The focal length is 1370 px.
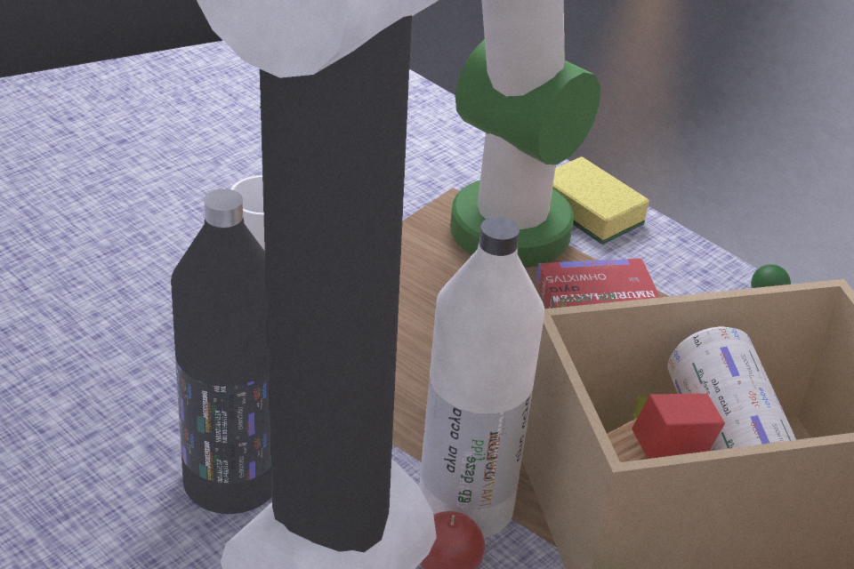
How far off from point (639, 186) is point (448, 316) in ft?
6.19

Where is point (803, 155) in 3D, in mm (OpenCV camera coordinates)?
(840, -288, 3048)

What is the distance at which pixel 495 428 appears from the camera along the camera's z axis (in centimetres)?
113.3

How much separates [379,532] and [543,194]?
64.4 centimetres

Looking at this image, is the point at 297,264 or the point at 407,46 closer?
the point at 407,46

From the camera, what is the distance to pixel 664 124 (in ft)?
10.20

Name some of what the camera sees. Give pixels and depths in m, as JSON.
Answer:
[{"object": "sponge", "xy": [600, 200], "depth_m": 1.588}, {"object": "bottle", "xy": [222, 362], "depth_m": 1.109}]

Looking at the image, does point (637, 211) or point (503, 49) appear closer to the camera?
point (503, 49)

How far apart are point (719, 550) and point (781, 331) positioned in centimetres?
24.0

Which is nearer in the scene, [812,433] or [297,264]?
[297,264]

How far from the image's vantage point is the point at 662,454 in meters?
1.14

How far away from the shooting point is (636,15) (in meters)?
3.53

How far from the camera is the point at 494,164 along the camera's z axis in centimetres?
149.6

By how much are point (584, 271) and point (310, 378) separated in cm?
69.7

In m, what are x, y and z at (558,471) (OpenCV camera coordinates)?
(0.114, 0.163, 1.191)

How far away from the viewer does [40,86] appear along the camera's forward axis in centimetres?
177.0

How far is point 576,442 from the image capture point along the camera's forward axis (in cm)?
113.7

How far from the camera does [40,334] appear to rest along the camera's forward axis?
1.39 meters
